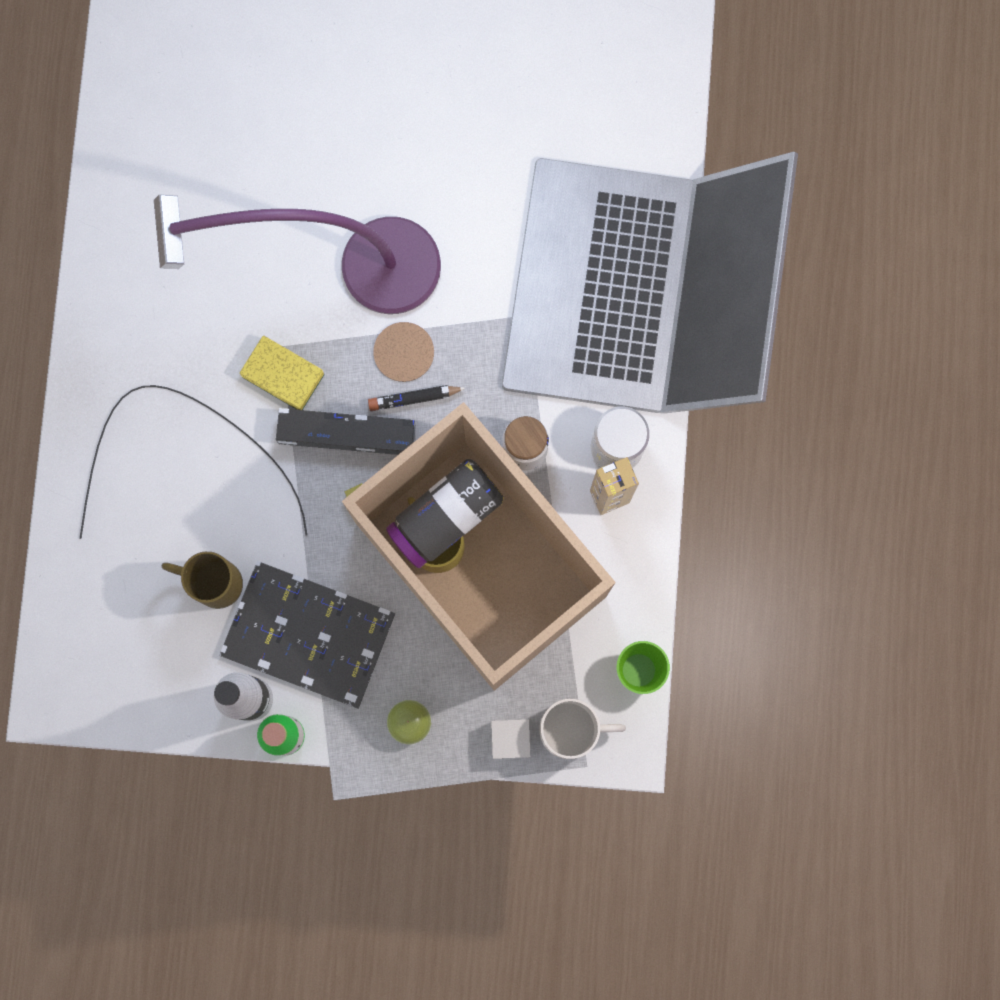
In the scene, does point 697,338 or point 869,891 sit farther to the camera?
point 869,891

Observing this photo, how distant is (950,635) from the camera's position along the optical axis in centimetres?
317.7

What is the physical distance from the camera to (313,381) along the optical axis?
2553 millimetres

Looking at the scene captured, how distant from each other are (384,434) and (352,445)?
4.6 cm

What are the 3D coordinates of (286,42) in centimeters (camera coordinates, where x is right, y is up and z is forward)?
(-30.6, 65.6, 264.9)

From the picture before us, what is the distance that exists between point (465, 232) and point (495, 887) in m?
1.152

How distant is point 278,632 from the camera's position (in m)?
2.520

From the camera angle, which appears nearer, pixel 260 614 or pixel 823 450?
pixel 260 614

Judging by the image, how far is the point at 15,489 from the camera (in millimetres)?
3215

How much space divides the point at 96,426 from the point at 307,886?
0.963 metres

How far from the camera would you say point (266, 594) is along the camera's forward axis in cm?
252.7

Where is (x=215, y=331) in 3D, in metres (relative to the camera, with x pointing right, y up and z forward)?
(-0.399, 0.236, 2.590)

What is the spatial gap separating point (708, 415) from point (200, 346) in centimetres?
101.7

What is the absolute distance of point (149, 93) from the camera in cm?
263.9

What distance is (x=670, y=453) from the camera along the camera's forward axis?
8.415ft

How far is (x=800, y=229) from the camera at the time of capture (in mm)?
3278

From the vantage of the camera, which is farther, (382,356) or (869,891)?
(869,891)
